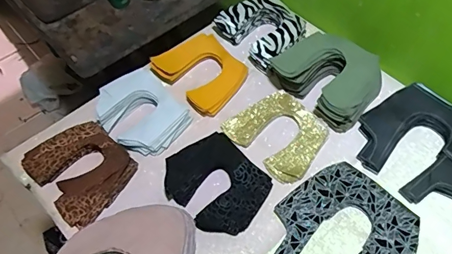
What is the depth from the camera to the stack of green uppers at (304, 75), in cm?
72.1
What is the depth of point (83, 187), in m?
0.637
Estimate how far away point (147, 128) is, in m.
0.683
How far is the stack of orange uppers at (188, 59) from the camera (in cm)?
75.7
